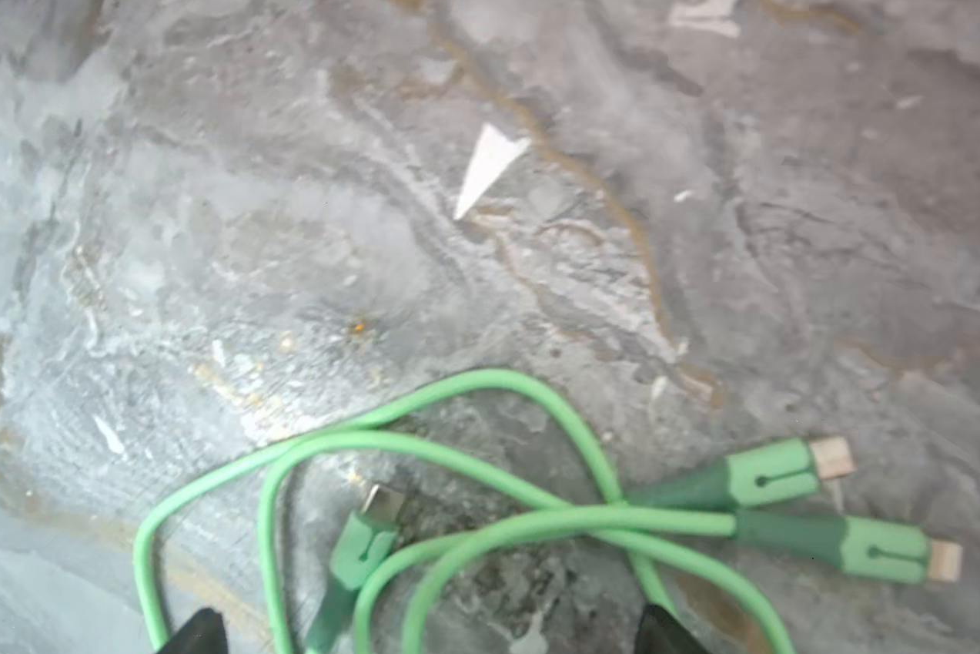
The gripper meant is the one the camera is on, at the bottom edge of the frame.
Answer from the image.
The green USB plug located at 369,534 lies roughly 0.025 m from the fingertips.
